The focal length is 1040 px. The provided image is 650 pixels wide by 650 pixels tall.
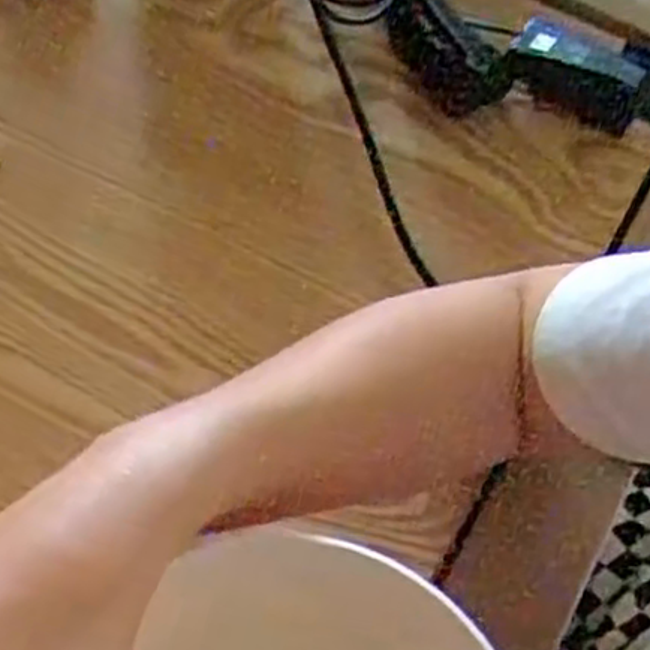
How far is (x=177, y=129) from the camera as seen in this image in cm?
55.9

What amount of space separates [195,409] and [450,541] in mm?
185

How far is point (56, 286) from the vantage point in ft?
1.709

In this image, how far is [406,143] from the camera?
0.558m

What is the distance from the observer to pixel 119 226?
0.537 metres

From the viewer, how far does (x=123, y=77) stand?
0.567 metres

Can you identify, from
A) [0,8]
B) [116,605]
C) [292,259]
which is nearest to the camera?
[116,605]

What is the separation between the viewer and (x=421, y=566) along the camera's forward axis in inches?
18.74

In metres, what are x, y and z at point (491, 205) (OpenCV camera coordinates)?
(0.089, -0.064, 0.559)

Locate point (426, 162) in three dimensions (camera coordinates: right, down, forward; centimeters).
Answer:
(5.4, -8.7, 55.9)

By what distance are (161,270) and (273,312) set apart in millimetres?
62

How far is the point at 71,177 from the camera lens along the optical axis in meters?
0.548

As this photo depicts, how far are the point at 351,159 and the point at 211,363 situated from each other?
13.6 centimetres

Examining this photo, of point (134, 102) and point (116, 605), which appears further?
point (134, 102)

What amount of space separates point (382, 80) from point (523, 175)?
0.091 metres

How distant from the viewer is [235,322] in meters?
0.515

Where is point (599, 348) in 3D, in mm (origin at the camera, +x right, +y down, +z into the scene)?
(99, 8, 379)

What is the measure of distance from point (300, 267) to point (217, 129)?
9.3cm

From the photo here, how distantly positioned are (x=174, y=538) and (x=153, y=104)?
1.023ft

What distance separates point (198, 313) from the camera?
51.6 centimetres

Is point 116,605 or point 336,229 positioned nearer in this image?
point 116,605

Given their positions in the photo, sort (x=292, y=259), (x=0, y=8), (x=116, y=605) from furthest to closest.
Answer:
(x=0, y=8)
(x=292, y=259)
(x=116, y=605)
